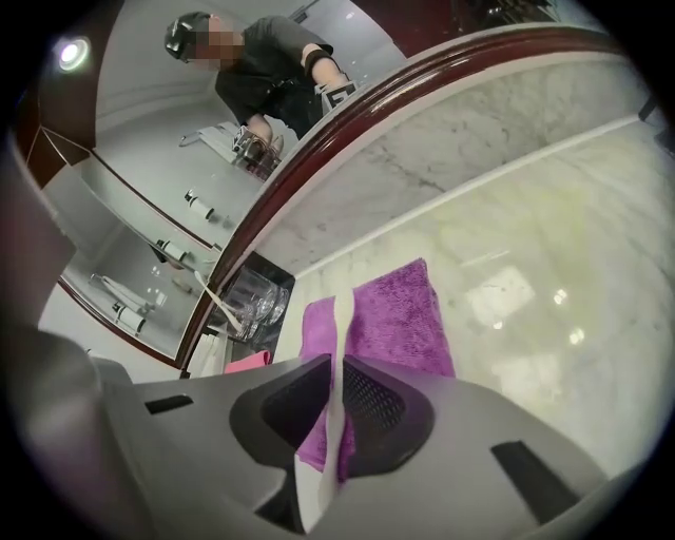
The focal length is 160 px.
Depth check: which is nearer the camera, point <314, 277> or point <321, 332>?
point <321, 332>
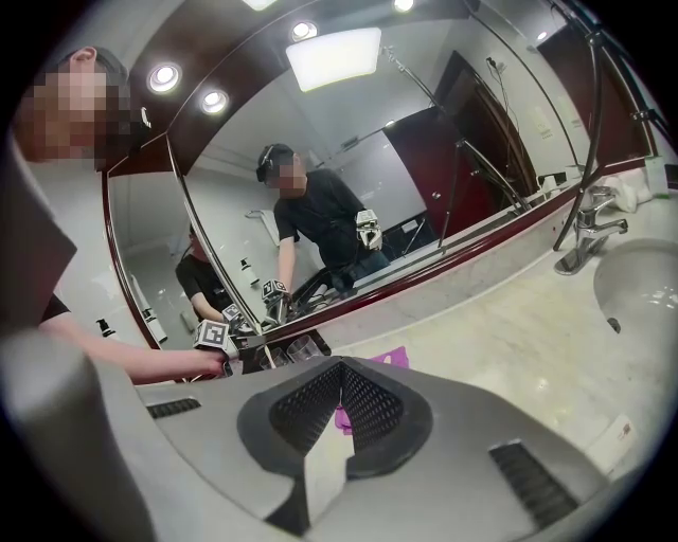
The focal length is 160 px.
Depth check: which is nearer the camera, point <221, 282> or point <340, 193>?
point <221, 282>
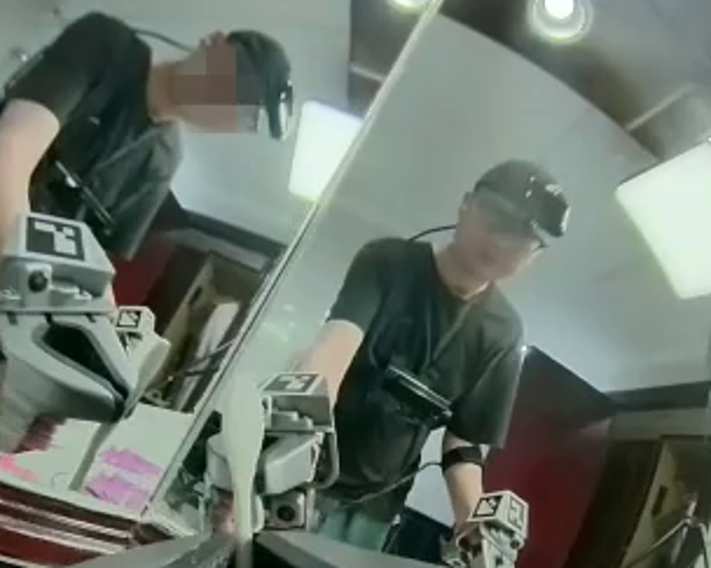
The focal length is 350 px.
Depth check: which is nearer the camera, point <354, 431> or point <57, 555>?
point <57, 555>
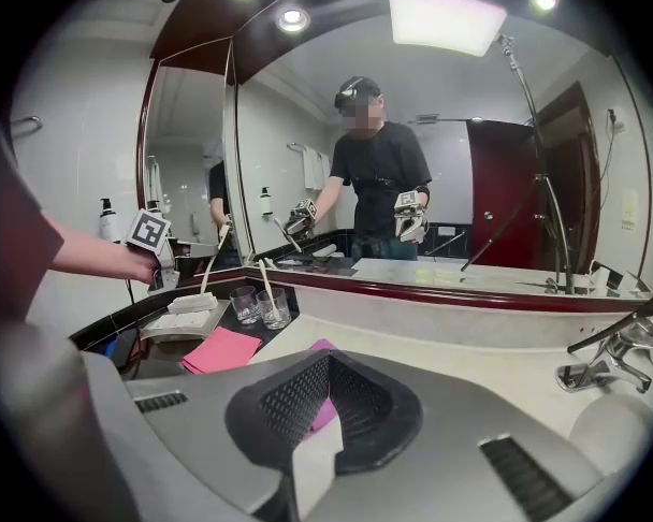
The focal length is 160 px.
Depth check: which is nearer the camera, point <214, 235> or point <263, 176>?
point <263, 176>
